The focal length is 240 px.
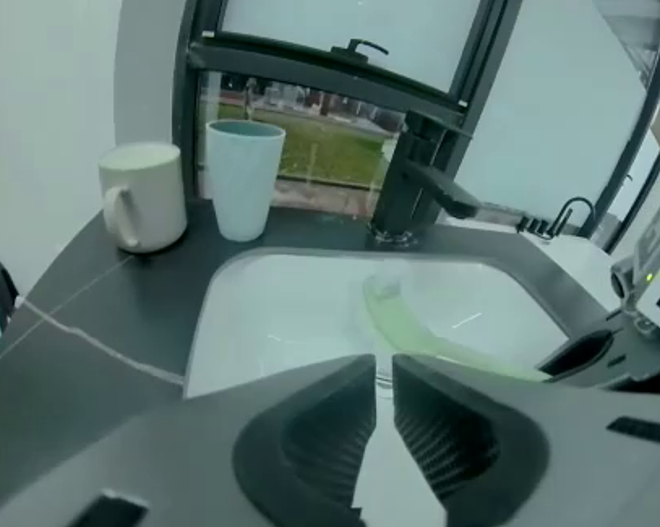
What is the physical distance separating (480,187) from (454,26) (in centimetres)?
77.0

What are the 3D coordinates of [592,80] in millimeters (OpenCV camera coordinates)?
(1453, -1041, 649)

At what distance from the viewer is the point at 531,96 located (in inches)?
29.29

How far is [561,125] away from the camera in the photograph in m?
0.846

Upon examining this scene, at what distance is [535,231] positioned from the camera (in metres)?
1.190

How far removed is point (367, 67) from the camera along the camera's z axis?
59.7cm

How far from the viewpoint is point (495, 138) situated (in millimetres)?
883

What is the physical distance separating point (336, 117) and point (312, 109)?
0.299ft

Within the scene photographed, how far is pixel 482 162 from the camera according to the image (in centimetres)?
96.6

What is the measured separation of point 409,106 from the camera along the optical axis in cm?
66.6

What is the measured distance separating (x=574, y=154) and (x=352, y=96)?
1552 millimetres

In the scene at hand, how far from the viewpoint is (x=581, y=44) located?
527mm

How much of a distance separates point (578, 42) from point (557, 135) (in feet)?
1.783

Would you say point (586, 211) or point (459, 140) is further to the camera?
point (586, 211)

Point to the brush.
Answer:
(424, 339)

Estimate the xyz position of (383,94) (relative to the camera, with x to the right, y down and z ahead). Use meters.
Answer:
(0.146, -0.522, 0.640)

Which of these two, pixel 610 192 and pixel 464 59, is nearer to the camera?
pixel 464 59
